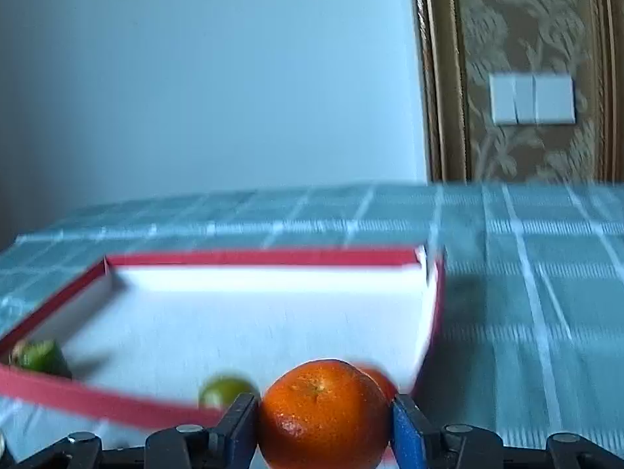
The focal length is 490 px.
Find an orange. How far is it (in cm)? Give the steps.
Pixel: (322, 414)
Edges: (259, 424), (389, 424)
Span in pixels = 389 − 259 = 130 px
Actual span ≈ 3.3 cm
Depth = focal length × actual span ÷ span in pixels = 490 × 3.3 ÷ 130 = 12.4 cm
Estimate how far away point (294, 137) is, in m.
0.912
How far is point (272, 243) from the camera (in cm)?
52.5
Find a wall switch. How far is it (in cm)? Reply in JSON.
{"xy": [556, 108], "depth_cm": 80.6}
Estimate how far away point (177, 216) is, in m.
0.665
